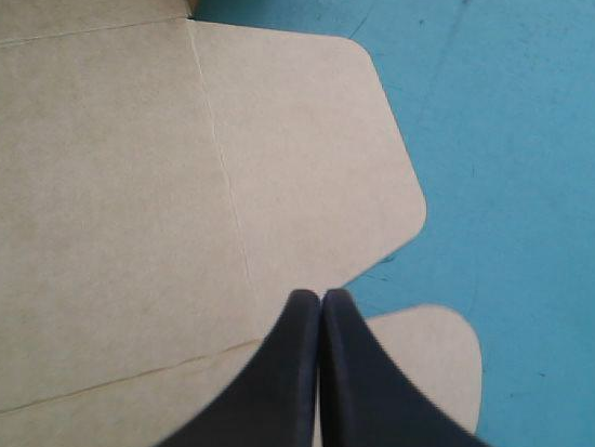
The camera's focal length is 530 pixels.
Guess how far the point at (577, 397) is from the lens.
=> Around 25.7 centimeters.
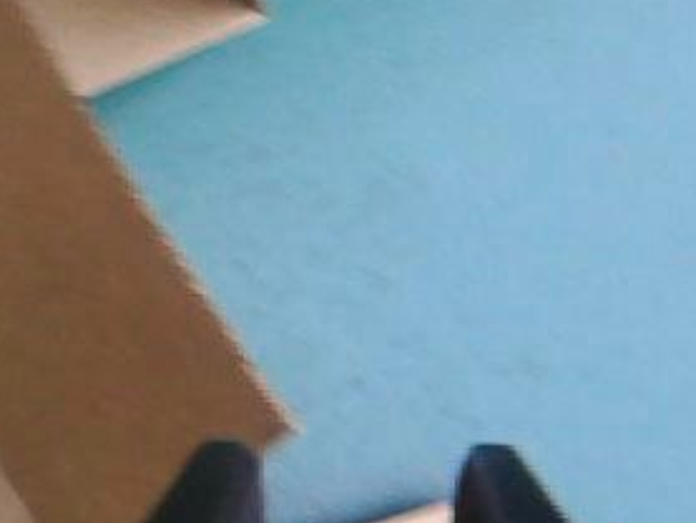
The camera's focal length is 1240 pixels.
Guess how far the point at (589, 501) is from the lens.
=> Around 31.7 centimeters.
